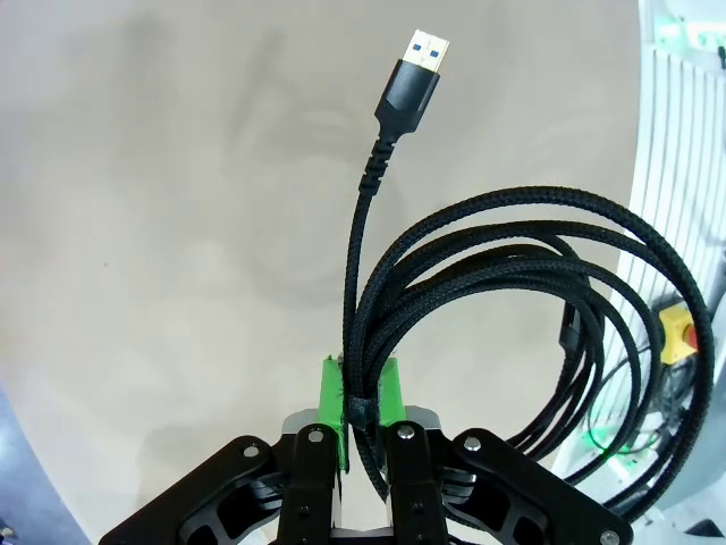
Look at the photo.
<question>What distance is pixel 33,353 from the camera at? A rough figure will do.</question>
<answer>Somewhere near 29 cm.</answer>
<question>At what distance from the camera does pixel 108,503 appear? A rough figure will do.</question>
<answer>It's about 37 cm away.</answer>
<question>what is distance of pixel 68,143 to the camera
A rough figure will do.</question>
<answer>Approximately 23 cm.</answer>
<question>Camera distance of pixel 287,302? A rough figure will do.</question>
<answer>Close to 30 cm.</answer>
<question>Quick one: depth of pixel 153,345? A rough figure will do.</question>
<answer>Its depth is about 30 cm.</answer>
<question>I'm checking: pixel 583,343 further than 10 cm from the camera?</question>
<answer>yes</answer>
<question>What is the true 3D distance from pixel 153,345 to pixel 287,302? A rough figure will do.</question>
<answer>Around 12 cm.</answer>
